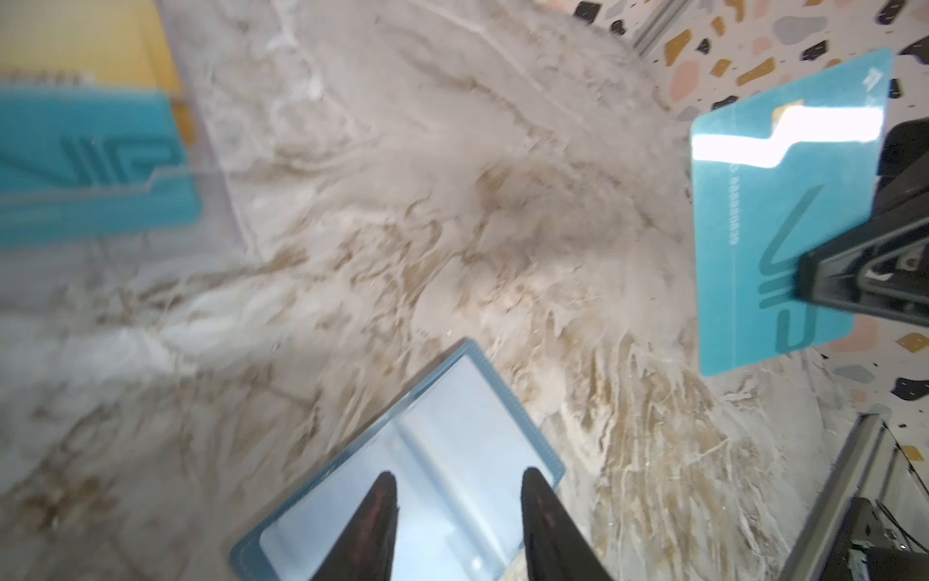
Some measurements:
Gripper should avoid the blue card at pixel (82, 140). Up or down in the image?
down
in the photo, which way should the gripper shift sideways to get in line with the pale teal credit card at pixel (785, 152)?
right
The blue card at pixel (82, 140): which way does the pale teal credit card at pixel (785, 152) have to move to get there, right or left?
left
